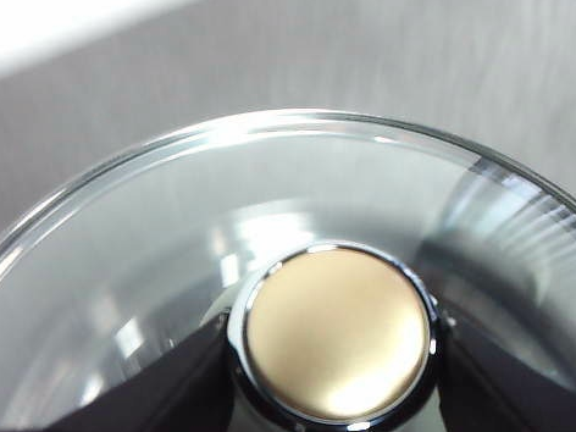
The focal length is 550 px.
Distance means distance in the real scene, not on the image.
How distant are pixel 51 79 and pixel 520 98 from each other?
1.553 ft

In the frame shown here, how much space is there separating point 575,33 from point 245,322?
2.132ft

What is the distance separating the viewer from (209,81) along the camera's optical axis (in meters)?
0.576

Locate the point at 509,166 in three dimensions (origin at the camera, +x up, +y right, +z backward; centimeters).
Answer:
(1.7, 7.8, -19.0)

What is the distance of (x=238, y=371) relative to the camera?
103mm

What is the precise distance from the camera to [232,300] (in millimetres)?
146

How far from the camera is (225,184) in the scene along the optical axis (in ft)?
0.665

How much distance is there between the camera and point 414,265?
0.205 m

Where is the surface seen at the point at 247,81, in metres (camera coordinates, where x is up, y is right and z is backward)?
(0.139, -0.042, -0.575)

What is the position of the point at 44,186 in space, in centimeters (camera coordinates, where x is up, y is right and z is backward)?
(2.5, -20.5, -49.1)

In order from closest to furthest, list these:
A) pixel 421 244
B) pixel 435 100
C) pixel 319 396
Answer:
pixel 319 396
pixel 421 244
pixel 435 100

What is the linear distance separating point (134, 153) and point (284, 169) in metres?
0.052

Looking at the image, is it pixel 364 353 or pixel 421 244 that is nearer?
pixel 364 353

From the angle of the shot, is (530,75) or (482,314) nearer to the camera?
(482,314)

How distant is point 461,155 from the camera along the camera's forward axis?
0.644 ft

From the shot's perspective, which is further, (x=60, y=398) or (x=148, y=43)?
(x=148, y=43)

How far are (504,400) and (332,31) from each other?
0.595 m

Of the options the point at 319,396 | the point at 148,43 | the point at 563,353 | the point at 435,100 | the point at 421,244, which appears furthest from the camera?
the point at 148,43

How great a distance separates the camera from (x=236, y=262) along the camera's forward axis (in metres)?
0.203

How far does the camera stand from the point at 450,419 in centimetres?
10.7

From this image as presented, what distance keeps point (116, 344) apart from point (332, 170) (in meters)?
0.096

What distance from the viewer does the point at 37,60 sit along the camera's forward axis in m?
0.604

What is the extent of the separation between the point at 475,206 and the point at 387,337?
11.0 centimetres
